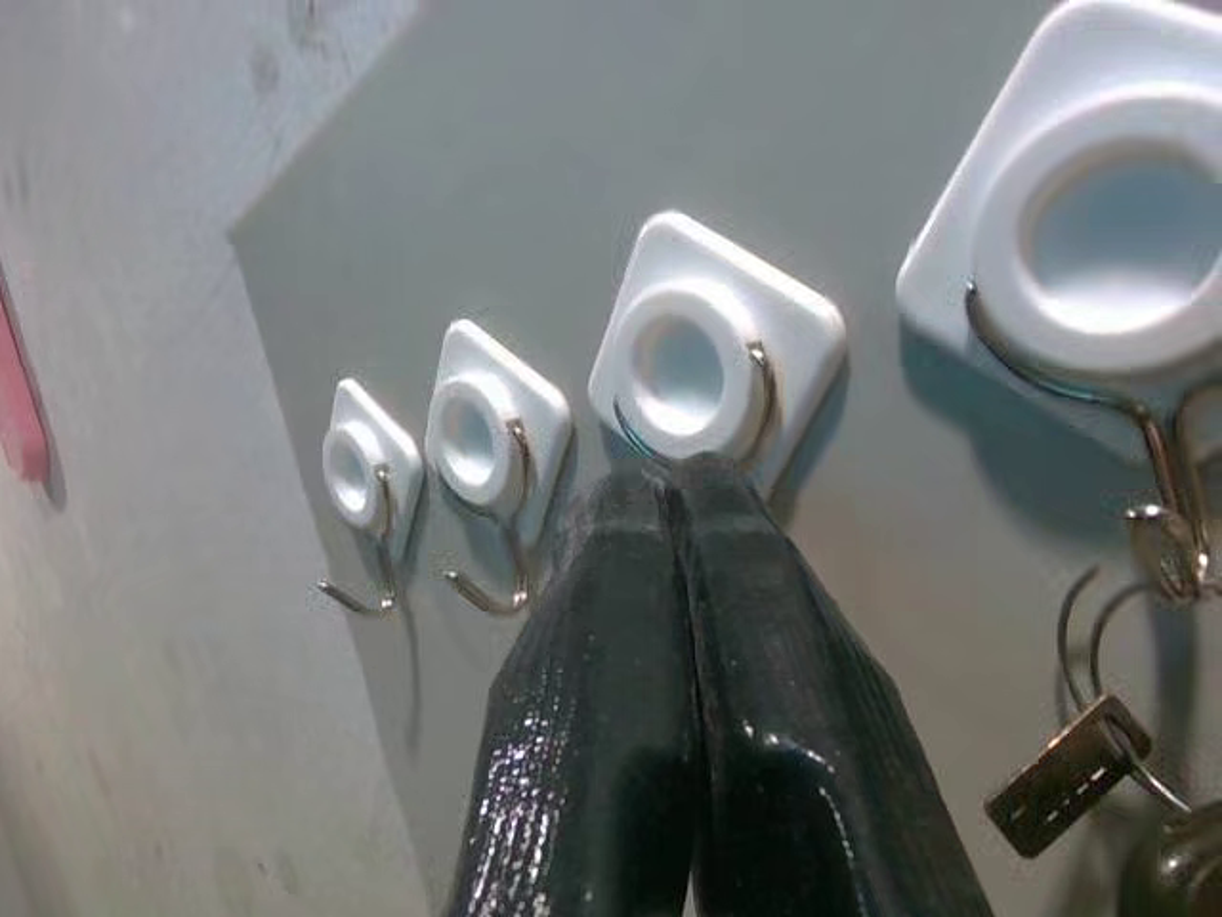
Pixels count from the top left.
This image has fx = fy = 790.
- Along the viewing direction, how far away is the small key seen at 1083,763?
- 9.8 centimeters
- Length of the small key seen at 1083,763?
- 2.2 centimeters
